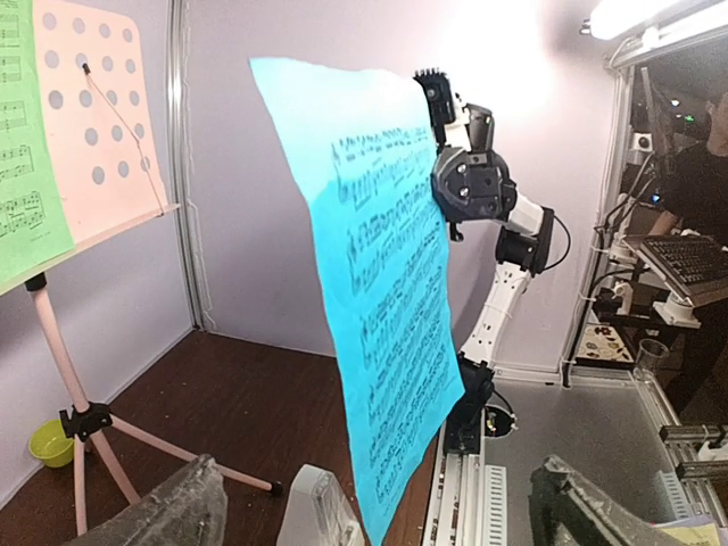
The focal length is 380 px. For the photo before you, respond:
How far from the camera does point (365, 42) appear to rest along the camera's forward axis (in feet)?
2.254

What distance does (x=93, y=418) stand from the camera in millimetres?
354

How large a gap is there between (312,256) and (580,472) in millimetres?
750

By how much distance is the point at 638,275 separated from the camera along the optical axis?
705 millimetres

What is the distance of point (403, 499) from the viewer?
0.554m

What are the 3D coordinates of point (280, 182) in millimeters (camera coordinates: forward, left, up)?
(855, 218, 237)

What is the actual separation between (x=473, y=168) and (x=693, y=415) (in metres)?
1.948

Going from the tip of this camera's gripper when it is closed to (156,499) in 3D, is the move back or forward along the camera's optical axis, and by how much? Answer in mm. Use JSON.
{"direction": "back", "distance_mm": 28}

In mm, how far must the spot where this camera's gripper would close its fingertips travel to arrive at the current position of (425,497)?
560

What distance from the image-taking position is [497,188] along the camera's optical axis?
0.332m

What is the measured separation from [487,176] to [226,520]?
0.596 m

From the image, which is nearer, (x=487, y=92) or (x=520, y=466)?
(x=520, y=466)

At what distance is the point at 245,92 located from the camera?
0.786 metres

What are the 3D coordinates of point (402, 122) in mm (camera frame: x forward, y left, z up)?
(213, -17, 96)

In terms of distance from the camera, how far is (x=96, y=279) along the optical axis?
2.237 feet

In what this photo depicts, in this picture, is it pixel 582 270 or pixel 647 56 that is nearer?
pixel 647 56

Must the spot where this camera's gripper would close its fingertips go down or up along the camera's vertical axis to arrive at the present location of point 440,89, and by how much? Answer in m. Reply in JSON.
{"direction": "up", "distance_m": 0.225}

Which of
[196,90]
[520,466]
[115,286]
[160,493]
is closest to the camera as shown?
[160,493]

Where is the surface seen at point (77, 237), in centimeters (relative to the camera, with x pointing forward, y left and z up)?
(29.7, 29.0, 4.6)

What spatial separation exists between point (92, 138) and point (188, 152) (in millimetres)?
632

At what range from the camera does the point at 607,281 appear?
0.736 meters

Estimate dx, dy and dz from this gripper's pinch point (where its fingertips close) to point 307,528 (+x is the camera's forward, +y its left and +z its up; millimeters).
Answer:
(283, 77, -228)

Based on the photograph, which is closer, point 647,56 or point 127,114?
point 127,114

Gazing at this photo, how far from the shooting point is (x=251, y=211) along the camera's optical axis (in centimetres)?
90.2

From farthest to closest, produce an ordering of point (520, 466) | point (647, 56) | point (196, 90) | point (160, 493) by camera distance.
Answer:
point (196, 90) → point (520, 466) → point (647, 56) → point (160, 493)

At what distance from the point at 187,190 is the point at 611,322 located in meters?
1.352

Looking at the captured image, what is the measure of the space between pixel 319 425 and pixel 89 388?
52.2cm
